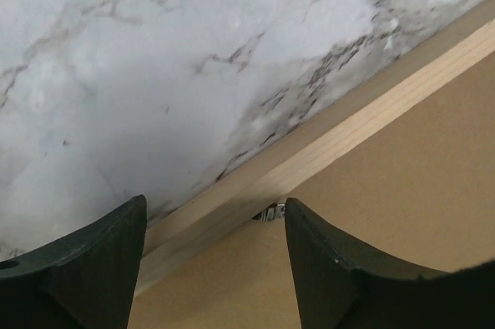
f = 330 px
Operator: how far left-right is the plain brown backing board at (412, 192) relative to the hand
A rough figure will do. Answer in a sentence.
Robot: The horizontal offset in the image from the tool tip to the plain brown backing board at (412, 192) is 11cm right.
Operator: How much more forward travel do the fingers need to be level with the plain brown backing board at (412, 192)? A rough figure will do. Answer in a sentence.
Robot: Looking down the gripper's axis, the fingertips are behind the plain brown backing board at (412, 192) by 3cm.
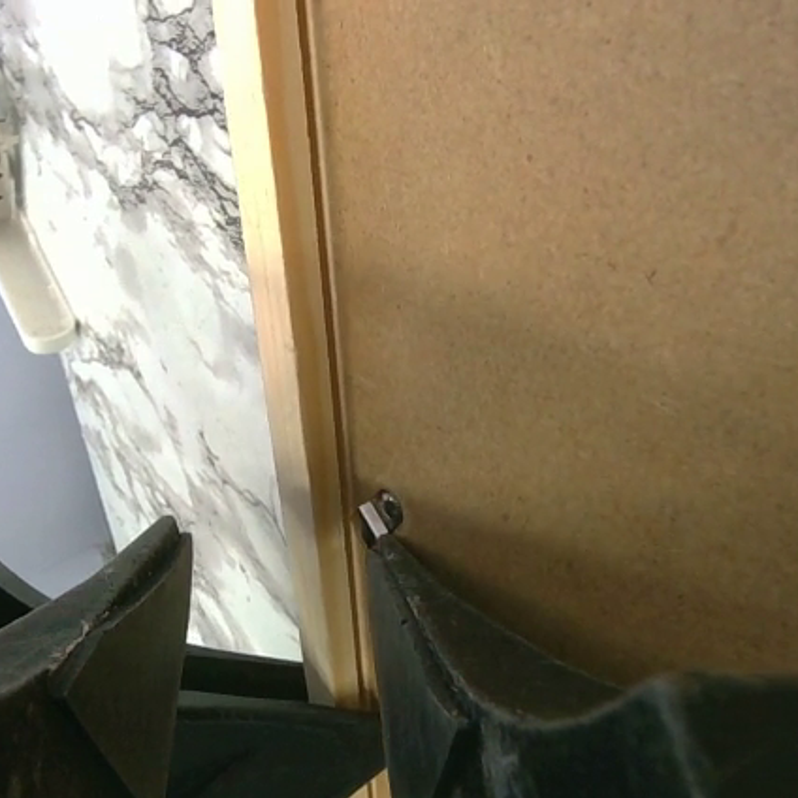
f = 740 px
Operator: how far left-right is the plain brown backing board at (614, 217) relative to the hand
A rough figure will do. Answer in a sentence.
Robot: The horizontal offset in the image from the tool tip to the plain brown backing board at (614, 217) is 4cm right.
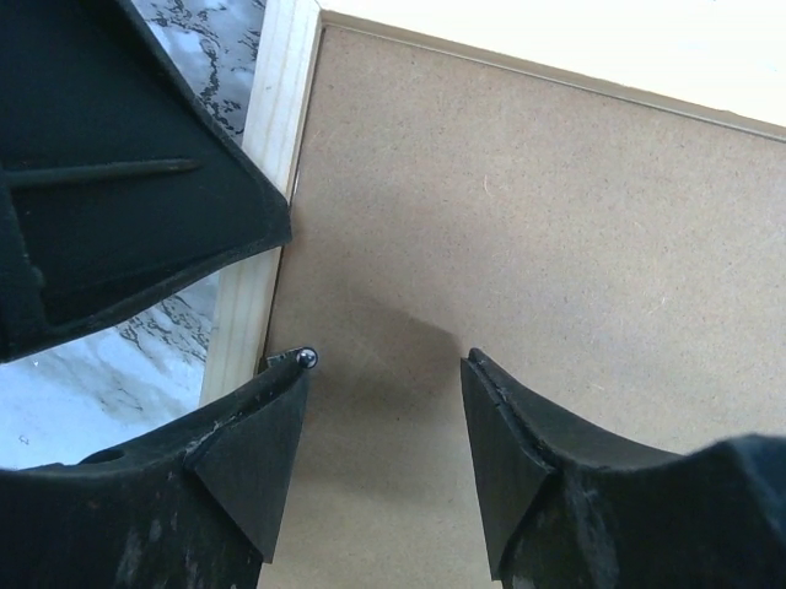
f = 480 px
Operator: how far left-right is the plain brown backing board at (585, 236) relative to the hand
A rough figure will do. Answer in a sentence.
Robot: The horizontal offset in the image from the tool tip to the plain brown backing board at (585, 236) is 7cm right.
